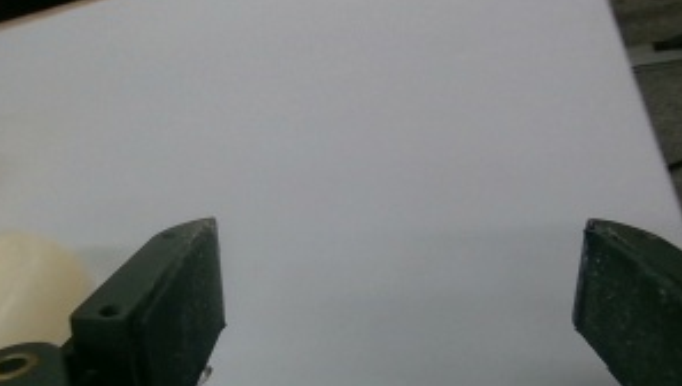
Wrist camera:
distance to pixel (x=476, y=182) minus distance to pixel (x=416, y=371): 39 mm
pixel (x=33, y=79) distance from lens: 394 mm
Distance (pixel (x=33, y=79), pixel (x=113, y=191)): 221 mm
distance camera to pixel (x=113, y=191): 237 mm
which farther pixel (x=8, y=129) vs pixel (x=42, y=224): pixel (x=8, y=129)
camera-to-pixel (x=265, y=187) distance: 199 mm
